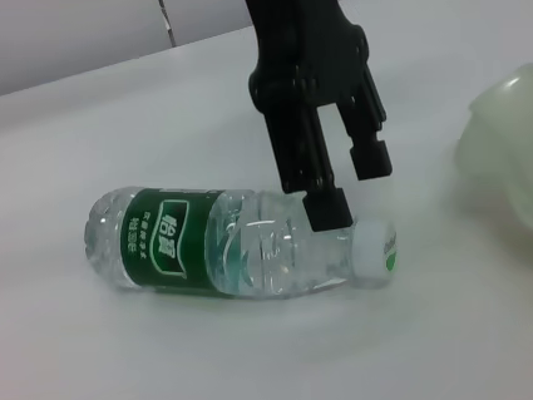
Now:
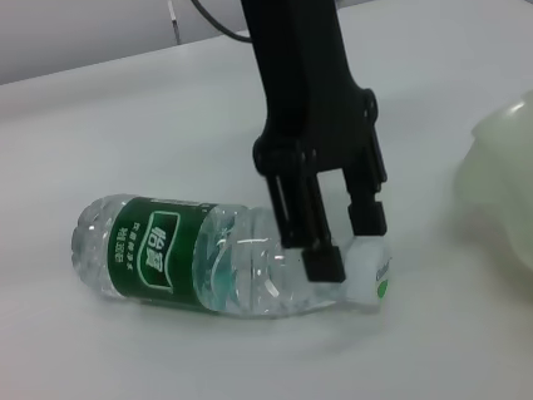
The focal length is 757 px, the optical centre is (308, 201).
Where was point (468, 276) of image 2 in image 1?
[473, 247]
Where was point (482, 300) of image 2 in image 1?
[488, 269]
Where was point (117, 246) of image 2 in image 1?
[129, 236]
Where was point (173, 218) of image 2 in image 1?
[183, 206]
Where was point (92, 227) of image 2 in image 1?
[103, 220]
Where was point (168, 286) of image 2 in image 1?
[182, 272]
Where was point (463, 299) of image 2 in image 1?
[470, 269]
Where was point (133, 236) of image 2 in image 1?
[144, 225]
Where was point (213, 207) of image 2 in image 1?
[221, 193]
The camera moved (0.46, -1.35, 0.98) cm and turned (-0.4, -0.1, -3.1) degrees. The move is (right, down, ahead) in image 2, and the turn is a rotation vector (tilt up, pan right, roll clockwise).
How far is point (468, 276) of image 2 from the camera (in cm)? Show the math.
Match in image 1: (473, 247)
Lens distortion: small
Corrected for the turn = (473, 247) rotated by (0.4, 0.1, 3.1) degrees = (472, 251)
Shift in y = 251 - 276 = -25 px
Pixels from centre = 251 - 201 = 50 px
Depth = (focal length · move down - pixels from centre · move ahead) / shift = (757 · (-1.35) - 50 · 0.98) / (-25) = (-1021.95 - 49) / (-25) = -1070.95 / (-25) = 42.8 cm
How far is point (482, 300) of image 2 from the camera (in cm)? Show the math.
Match in image 1: (488, 269)
Lens distortion: small
Corrected for the turn = (488, 269) rotated by (0.4, 0.1, 3.1) degrees = (485, 273)
Shift in y = 273 - 300 = -27 px
Pixels from centre = 273 - 201 = 72 px
Depth = (focal length · move down - pixels from centre · move ahead) / shift = (757 · (-1.35) - 72 · 0.98) / (-27) = (-1021.95 - 70.56) / (-27) = -1092.51 / (-27) = 40.5 cm
